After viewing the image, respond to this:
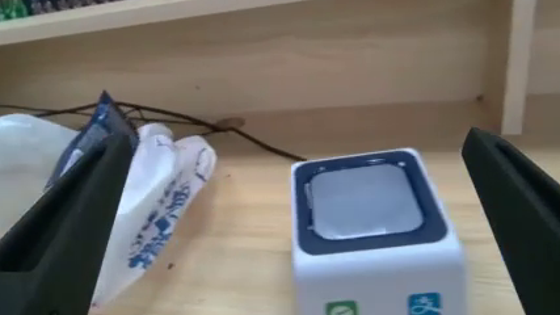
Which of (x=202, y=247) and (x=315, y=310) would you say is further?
(x=202, y=247)

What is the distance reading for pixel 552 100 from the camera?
0.49m

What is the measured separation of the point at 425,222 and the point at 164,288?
19.9cm

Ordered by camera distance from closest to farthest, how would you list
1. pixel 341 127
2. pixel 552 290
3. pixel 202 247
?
pixel 552 290
pixel 202 247
pixel 341 127

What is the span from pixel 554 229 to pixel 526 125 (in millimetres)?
425

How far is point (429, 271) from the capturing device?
0.23 metres

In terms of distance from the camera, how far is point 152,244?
0.31m

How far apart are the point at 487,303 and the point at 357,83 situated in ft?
1.15

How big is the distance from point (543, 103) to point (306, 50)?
0.921 feet

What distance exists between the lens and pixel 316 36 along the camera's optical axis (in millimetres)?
539

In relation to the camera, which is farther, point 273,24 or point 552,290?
point 273,24

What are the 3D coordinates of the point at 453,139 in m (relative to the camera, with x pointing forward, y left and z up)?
(0.454, -0.182, 0.018)

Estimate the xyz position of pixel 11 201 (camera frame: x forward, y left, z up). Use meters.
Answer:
(0.430, 0.276, -0.045)

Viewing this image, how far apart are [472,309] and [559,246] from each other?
0.21 metres

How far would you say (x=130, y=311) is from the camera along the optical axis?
0.31 metres

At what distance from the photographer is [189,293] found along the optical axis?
0.32m

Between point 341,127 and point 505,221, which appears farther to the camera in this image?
point 341,127

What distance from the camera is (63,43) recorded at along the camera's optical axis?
0.61m

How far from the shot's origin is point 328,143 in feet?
1.63

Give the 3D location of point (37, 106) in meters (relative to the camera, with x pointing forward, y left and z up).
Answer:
(0.692, 0.399, 0.083)

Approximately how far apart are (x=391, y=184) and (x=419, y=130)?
0.22 meters

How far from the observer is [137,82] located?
625 millimetres

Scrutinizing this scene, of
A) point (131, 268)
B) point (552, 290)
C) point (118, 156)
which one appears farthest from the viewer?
point (131, 268)
